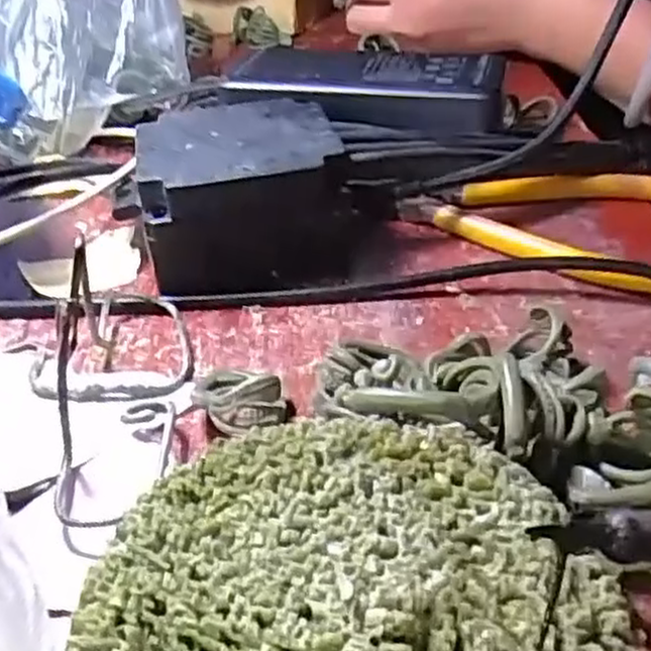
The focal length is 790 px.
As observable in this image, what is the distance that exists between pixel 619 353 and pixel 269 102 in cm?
17.4

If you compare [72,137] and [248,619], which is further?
[72,137]

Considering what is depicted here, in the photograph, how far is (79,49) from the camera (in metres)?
0.397

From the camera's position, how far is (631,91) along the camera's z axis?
1.526 feet

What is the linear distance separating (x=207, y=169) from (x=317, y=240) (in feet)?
0.161

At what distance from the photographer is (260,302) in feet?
0.979

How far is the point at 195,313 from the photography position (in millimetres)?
297

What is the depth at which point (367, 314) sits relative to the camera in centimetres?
29.3

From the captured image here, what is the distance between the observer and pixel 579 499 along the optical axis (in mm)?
192

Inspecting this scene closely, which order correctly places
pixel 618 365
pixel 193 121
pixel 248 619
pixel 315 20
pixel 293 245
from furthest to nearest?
pixel 315 20 > pixel 193 121 > pixel 293 245 > pixel 618 365 > pixel 248 619

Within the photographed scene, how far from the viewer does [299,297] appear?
299 mm

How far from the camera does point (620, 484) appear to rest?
0.196 m

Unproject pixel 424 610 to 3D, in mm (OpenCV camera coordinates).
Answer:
(17, 50, 143)

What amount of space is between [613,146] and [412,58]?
0.097 metres

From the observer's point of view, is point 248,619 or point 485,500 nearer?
point 248,619

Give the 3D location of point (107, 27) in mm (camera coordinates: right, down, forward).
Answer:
(-116, -158, 410)

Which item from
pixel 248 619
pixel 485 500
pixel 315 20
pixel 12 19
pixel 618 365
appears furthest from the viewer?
pixel 315 20

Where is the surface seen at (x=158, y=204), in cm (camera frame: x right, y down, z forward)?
(-6.1, -4.4, 28.4)

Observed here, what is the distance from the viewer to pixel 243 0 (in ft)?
1.845

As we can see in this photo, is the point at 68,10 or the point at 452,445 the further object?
the point at 68,10

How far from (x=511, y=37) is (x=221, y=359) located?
0.318 m

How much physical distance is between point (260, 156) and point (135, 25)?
17.6 cm

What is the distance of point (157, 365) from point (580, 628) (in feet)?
0.560
